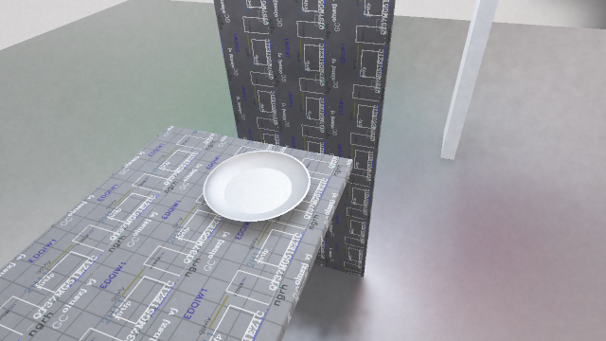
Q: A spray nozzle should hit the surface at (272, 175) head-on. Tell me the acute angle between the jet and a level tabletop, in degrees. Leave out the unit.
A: 90
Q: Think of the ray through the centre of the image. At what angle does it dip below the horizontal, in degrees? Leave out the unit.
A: 39
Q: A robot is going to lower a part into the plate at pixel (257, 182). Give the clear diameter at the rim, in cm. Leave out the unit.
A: 22.1
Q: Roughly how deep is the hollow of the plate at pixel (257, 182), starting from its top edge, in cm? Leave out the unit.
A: 2.1
